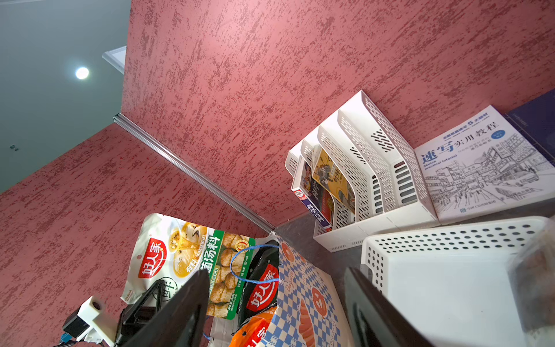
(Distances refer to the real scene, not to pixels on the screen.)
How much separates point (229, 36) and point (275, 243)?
1.785 feet

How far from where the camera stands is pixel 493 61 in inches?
17.33

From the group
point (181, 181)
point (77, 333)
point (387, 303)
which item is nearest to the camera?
point (387, 303)

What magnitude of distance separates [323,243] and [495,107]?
1.841 feet

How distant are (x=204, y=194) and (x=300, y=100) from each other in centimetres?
67.4

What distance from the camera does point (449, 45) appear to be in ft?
1.458

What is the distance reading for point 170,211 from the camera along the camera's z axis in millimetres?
876

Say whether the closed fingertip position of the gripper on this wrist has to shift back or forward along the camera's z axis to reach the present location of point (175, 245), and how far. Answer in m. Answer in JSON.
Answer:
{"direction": "forward", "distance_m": 0.321}

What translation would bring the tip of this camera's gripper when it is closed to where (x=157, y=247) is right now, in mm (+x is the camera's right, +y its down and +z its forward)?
(-246, 102, 313)

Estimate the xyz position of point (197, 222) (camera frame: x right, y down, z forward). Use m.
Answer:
(-0.366, 0.234, 0.927)

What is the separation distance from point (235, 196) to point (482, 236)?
0.924 metres

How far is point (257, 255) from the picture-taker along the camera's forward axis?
0.503m

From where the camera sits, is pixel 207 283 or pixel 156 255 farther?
pixel 156 255

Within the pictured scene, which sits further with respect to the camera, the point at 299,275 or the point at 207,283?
the point at 299,275

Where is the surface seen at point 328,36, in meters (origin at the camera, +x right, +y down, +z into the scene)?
(0.139, -0.316, 0.495)

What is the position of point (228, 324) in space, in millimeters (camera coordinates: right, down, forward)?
(-108, 339, 460)

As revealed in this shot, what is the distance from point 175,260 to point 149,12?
64.9 centimetres

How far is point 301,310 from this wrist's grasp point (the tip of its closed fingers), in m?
0.314

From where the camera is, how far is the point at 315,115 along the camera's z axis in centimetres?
64.1

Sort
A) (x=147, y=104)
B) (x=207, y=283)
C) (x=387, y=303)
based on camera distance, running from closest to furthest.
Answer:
(x=387, y=303) < (x=207, y=283) < (x=147, y=104)

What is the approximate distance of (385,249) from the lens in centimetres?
48.1

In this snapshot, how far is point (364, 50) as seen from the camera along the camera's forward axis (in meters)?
0.494

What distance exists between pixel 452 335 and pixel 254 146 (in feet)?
2.301

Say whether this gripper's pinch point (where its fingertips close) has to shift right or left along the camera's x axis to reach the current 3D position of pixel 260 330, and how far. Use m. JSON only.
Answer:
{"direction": "left", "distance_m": 0.025}

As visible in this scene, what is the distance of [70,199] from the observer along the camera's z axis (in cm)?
69.5

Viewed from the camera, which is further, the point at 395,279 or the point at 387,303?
the point at 395,279

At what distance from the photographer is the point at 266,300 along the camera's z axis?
1.414 ft
